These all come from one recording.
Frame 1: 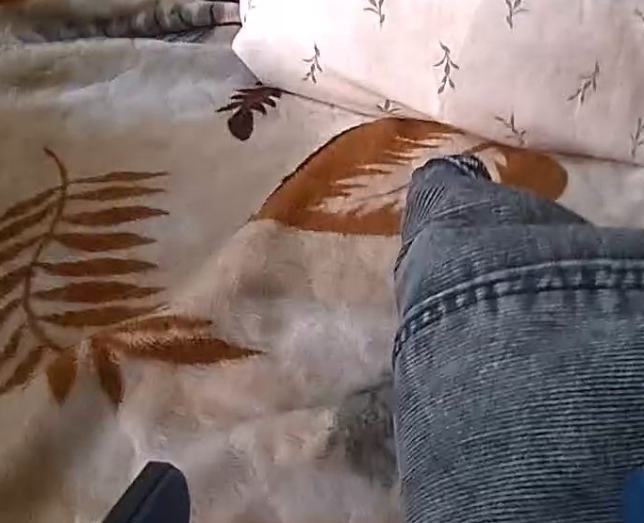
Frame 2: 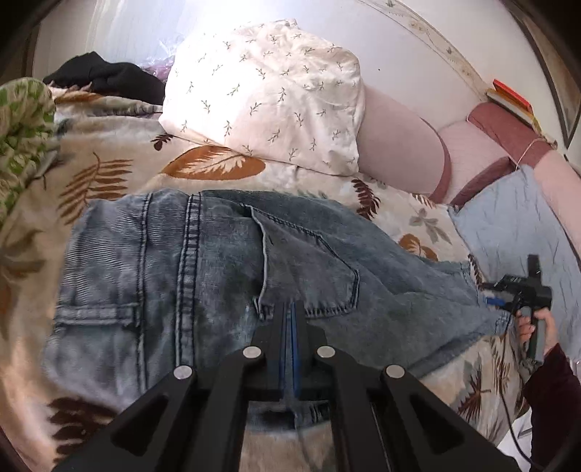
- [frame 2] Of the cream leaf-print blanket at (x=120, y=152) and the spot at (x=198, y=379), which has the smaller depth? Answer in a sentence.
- The closer one is the spot at (x=198, y=379).
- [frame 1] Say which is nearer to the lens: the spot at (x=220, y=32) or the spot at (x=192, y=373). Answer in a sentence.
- The spot at (x=192, y=373) sits closer.
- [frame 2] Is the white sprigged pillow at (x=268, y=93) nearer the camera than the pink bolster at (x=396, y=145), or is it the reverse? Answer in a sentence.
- The white sprigged pillow is in front.
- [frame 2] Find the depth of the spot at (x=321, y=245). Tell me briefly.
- Close to 23.9 cm.
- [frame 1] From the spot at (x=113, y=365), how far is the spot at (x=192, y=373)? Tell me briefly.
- Roughly 3.0 cm in a straight line.
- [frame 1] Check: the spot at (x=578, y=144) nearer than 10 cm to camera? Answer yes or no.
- no
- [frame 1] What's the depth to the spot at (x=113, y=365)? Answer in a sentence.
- The depth is 19.5 cm.
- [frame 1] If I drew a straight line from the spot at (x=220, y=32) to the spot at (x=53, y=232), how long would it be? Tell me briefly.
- About 19.2 cm.
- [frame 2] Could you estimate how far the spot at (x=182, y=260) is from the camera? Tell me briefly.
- Looks like 13.4 cm.
